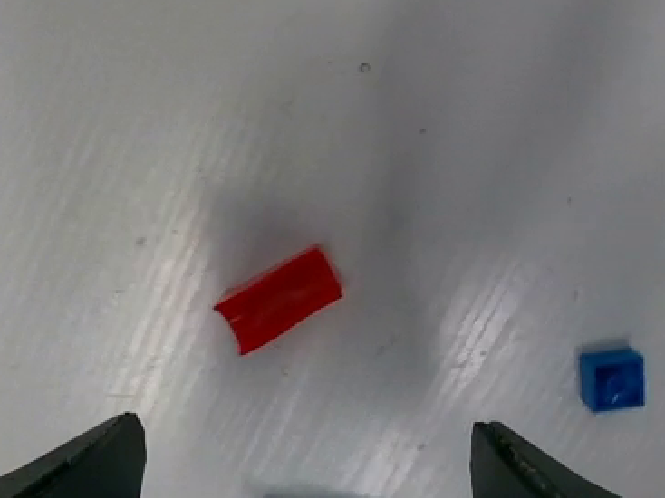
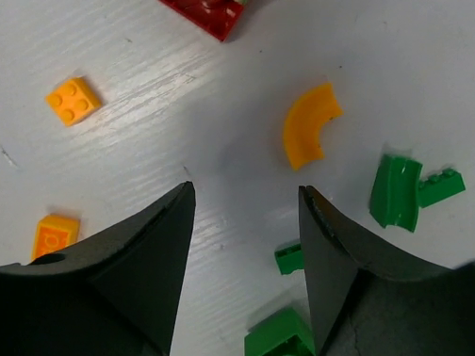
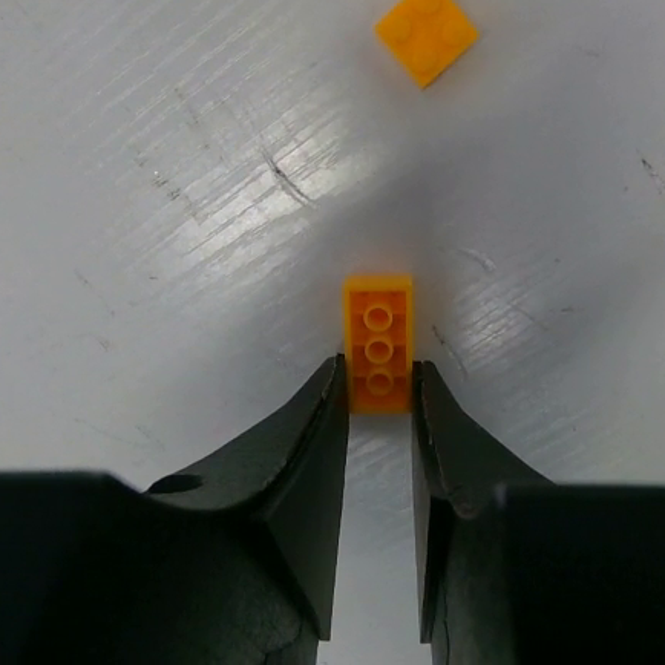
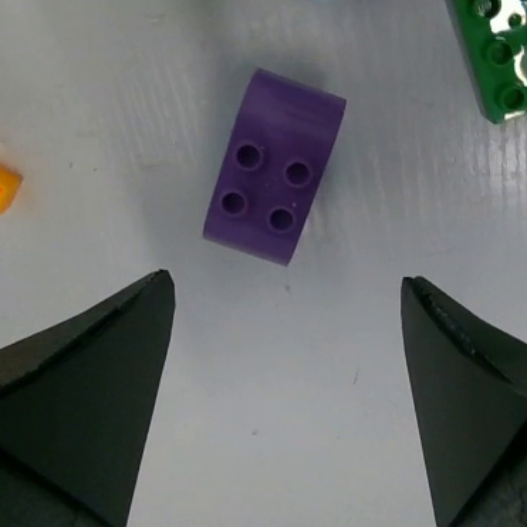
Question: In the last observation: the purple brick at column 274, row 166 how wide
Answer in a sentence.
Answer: The real-world width of the purple brick at column 274, row 166 is close to 3 cm.

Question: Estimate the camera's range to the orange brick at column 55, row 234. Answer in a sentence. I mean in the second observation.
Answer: The estimated depth of the orange brick at column 55, row 234 from the camera is 18 cm.

